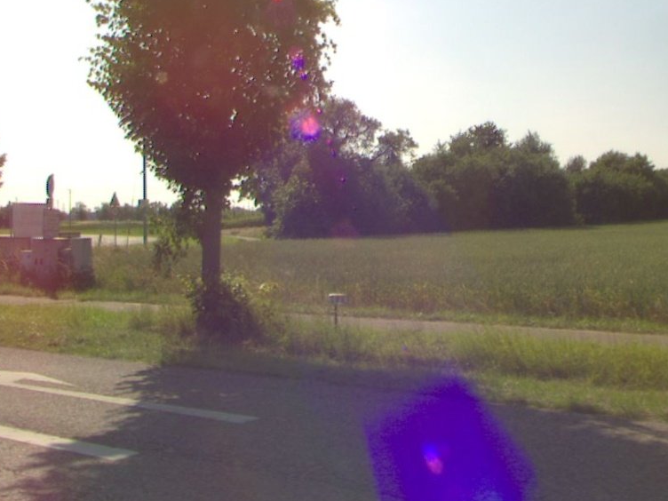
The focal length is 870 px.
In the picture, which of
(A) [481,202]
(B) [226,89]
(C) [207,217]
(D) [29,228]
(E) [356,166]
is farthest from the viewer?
(A) [481,202]

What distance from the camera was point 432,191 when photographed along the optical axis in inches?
2289

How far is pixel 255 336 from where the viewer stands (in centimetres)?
1269

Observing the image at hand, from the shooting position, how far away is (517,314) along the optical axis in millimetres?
15660

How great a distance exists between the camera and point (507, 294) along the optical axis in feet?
54.5

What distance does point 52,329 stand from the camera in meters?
13.3

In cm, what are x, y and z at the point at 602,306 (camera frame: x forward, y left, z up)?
(1548, -481, -97)

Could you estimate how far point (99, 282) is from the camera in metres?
22.3

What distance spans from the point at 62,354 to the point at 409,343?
4.44 meters

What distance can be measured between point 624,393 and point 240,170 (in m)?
6.93

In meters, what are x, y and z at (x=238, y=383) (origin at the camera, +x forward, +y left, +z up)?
(9.09, 0.98, -1.32)

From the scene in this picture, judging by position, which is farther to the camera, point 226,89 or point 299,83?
point 299,83

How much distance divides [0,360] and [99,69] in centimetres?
445

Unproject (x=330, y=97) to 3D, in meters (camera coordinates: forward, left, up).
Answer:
(13.05, 0.05, 2.21)

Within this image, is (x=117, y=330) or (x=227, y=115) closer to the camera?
(x=227, y=115)

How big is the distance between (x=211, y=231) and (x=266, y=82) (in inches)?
91.8

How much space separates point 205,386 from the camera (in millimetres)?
8913

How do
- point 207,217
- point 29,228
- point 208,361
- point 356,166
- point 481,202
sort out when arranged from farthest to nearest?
point 481,202 → point 356,166 → point 29,228 → point 207,217 → point 208,361

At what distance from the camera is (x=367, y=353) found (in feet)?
37.7

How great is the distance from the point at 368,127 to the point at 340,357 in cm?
4500

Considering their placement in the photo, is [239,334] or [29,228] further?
[29,228]

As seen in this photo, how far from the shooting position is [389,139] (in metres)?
54.7

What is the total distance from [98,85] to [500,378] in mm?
6795
